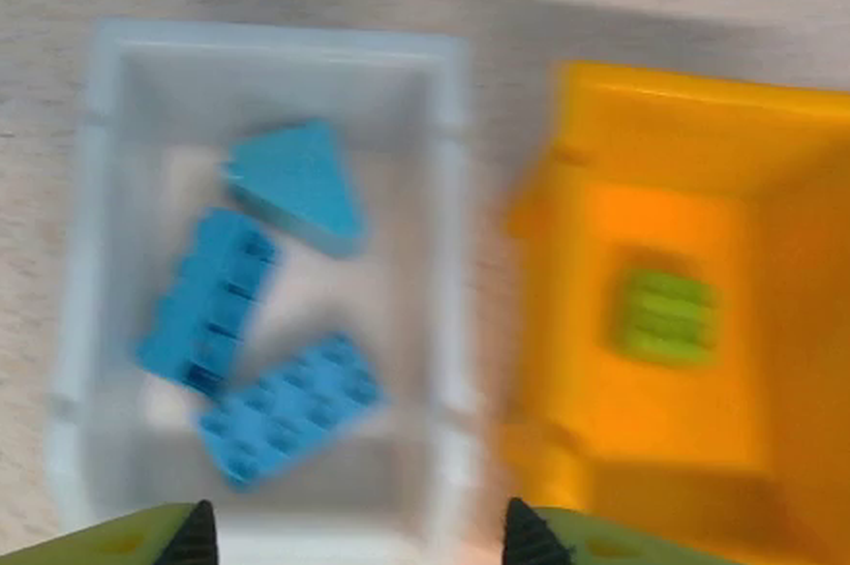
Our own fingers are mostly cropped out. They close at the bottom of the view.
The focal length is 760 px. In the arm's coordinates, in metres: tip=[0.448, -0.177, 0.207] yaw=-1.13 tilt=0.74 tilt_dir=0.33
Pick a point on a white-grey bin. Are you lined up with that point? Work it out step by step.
White-grey bin: pixel (275, 47)
Spot straight below the gripper: (313, 497)
Gap right in the image ~ -0.016 m
Gap up in the image ~ 0.141 m
Image right, in the arm's axes = (cos(yaw), sin(yaw)) = (cos(-1.13), sin(-1.13)) = (0.427, -0.904)
Image up, in the arm's axes = (-sin(yaw), cos(yaw)) = (0.904, 0.427)
Move = gap right * image right + gap up * image up = -0.016 * (0.427, -0.904) + 0.141 * (0.904, 0.427) = (0.121, 0.075) m
Target = tip + move = (0.448, -0.177) + (0.121, 0.075) = (0.569, -0.102) m
Length of the move = sqrt(0.121**2 + 0.075**2) = 0.142 m
Lined up (within 0.02 m)? 0.142 >= 0.02, so no
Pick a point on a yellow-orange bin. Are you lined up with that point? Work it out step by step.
Yellow-orange bin: pixel (818, 308)
Spot straight below the gripper: (313, 497)
Gap right in the image ~ 0.181 m
Gap up in the image ~ 0.066 m
Image right, in the arm's axes = (cos(yaw), sin(yaw)) = (cos(-1.13), sin(-1.13)) = (0.427, -0.904)
Image up, in the arm's axes = (-sin(yaw), cos(yaw)) = (0.904, 0.427)
Move = gap right * image right + gap up * image up = 0.181 * (0.427, -0.904) + 0.066 * (0.904, 0.427) = (0.137, -0.135) m
Target = tip + move = (0.448, -0.177) + (0.137, -0.135) = (0.585, -0.312) m
Length of the move = sqrt(0.137**2 + (-0.135)**2) = 0.192 m
Lined up (within 0.02 m)? 0.192 >= 0.02, so no
